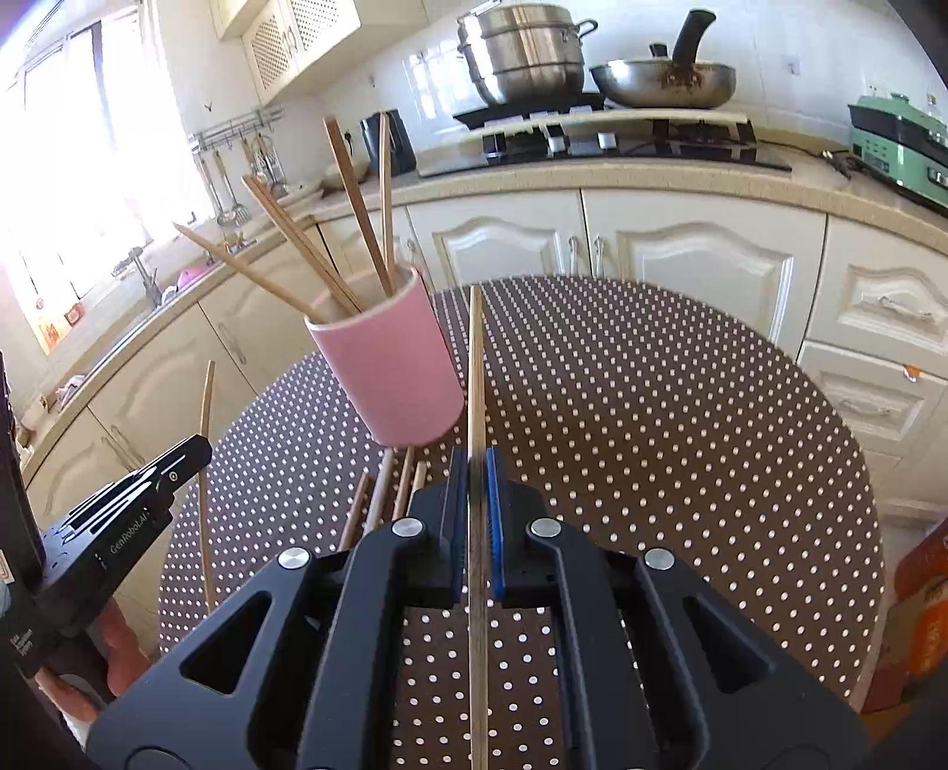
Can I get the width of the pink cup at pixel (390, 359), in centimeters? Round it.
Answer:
~8 cm
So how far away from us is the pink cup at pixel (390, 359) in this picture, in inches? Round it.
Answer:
~9 in
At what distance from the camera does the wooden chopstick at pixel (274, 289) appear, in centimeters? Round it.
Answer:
~21 cm
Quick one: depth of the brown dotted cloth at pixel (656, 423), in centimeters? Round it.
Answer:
~22 cm
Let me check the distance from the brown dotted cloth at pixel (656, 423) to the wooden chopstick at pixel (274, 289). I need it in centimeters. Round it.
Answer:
~27 cm
